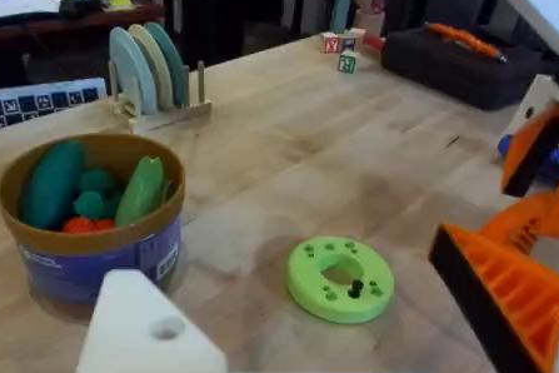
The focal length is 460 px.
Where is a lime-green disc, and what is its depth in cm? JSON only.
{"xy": [338, 303], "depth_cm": 35.6}
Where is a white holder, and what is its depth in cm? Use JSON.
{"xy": [144, 123], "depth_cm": 60.8}
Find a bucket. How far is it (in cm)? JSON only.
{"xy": [69, 259], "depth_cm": 29.9}
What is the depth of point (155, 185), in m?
0.347
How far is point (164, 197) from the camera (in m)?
0.352
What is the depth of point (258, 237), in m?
0.445
